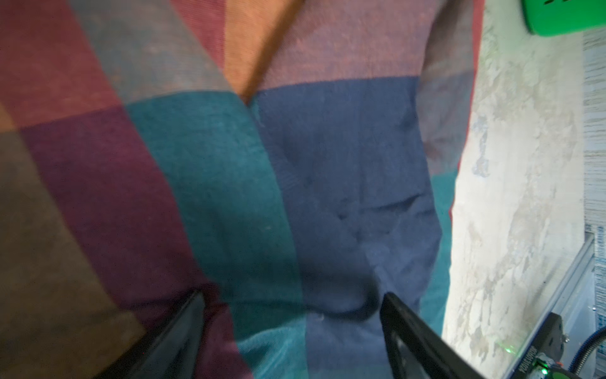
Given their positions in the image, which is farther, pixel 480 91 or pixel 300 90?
pixel 480 91

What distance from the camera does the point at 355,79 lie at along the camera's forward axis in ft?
0.30

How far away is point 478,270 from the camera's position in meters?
0.19

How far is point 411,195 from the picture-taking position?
0.378 ft

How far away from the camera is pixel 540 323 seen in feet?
0.86

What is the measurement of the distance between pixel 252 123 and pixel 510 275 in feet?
0.98

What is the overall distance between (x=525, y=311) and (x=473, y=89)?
0.25m

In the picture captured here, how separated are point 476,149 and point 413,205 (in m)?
0.11

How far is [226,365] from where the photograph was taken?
8.4 centimetres

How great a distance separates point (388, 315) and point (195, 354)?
8.2cm

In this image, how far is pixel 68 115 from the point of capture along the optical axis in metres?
0.06

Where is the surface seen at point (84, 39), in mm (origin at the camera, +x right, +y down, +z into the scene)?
(-61, -40, 63)

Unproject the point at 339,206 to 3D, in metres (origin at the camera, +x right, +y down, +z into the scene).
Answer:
(0.022, 0.010, 0.098)

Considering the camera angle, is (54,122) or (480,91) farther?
(480,91)

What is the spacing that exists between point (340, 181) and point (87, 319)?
10.4 cm

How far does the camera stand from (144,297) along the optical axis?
0.08 metres

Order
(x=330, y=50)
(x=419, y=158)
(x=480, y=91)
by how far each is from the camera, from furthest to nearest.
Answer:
(x=480, y=91) → (x=419, y=158) → (x=330, y=50)

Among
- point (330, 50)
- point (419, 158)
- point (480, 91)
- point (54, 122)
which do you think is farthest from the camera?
point (480, 91)

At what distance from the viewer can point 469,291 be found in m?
0.18

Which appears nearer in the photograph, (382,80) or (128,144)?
(128,144)

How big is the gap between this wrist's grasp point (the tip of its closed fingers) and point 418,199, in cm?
8.7

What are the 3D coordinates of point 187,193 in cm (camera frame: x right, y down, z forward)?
(-3.8, 0.3, 7.9)

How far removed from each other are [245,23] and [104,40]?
4.5 centimetres

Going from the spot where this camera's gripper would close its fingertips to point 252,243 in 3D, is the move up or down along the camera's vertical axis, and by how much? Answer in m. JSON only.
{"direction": "up", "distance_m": 0.028}

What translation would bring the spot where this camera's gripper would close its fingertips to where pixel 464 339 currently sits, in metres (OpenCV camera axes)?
(0.156, 0.079, 0.094)

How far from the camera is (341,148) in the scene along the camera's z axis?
3.65 inches

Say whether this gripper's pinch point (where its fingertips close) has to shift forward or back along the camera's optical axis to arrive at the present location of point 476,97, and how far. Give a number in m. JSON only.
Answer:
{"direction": "forward", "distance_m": 0.070}
